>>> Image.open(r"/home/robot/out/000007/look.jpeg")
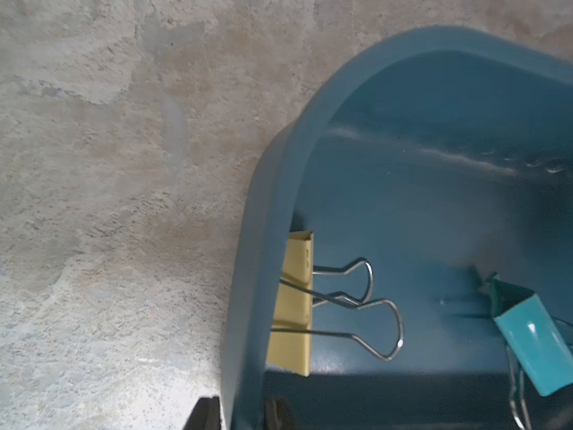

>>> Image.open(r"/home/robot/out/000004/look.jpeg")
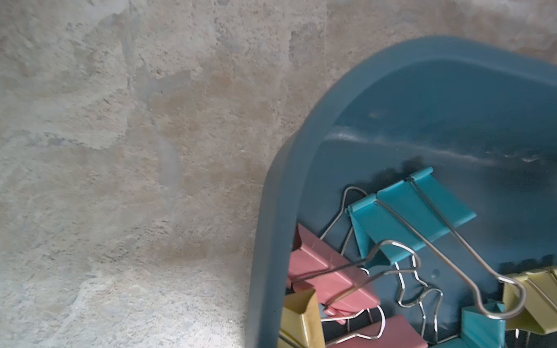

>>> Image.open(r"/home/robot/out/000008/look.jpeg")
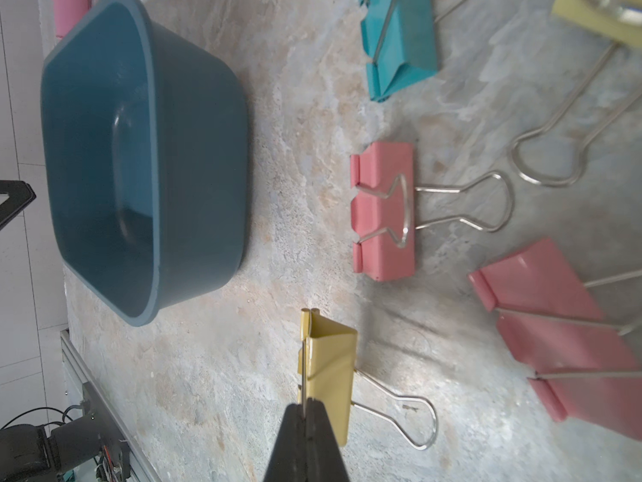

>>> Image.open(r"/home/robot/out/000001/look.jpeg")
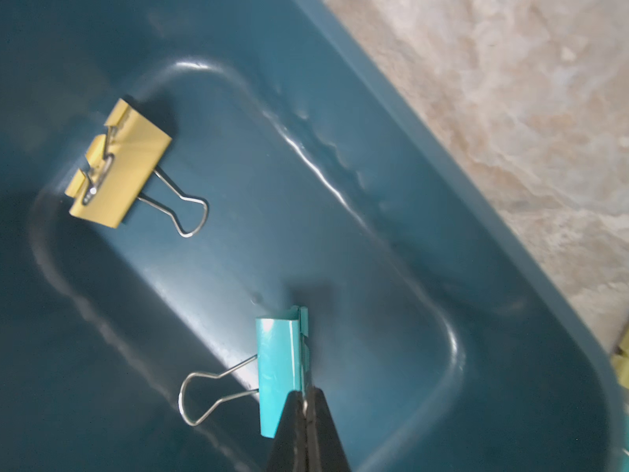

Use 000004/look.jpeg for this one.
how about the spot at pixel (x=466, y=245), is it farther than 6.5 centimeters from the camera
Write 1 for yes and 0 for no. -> 1
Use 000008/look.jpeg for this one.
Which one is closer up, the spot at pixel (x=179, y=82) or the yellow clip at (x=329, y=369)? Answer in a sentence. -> Of the spot at pixel (x=179, y=82) and the yellow clip at (x=329, y=369), the camera is closer to the yellow clip at (x=329, y=369).
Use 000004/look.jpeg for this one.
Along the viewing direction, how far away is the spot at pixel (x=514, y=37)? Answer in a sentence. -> The spot at pixel (x=514, y=37) is at a depth of 16.2 centimeters.
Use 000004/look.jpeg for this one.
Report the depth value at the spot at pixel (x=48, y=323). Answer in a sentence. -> The picture puts the spot at pixel (x=48, y=323) at a depth of 10.8 centimeters.
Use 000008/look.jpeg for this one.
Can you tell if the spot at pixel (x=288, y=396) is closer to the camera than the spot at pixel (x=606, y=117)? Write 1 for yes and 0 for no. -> 0
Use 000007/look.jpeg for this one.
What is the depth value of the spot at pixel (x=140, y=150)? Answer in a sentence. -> Relative to the camera, the spot at pixel (x=140, y=150) sits at a depth of 12.3 centimeters.
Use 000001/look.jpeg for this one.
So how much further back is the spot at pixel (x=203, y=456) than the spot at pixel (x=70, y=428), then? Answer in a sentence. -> The difference in camera distance, the spot at pixel (x=203, y=456) minus the spot at pixel (x=70, y=428), is 3.1 centimeters.
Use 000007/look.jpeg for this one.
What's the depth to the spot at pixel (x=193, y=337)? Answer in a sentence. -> Relative to the camera, the spot at pixel (x=193, y=337) sits at a depth of 14.0 centimeters.
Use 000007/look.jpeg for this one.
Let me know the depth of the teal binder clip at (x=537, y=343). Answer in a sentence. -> The distance between the lens and the teal binder clip at (x=537, y=343) is 19.3 centimeters.
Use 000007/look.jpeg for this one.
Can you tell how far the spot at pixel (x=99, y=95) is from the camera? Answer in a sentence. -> The picture puts the spot at pixel (x=99, y=95) at a depth of 11.6 centimeters.
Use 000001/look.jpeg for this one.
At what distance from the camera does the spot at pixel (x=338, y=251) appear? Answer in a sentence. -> The distance from the camera to the spot at pixel (x=338, y=251) is 13.9 centimeters.
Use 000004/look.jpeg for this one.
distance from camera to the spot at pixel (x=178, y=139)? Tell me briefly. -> The spot at pixel (x=178, y=139) sits 11.8 centimeters from the camera.
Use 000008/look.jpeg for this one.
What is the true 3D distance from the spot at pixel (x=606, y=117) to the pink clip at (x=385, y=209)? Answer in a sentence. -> The estimated distance from the pink clip at (x=385, y=209) to the spot at pixel (x=606, y=117) is 6.7 centimeters.
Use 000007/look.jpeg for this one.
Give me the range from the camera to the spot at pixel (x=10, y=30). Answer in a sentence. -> Looking through the camera, the spot at pixel (x=10, y=30) is about 10.3 centimeters away.
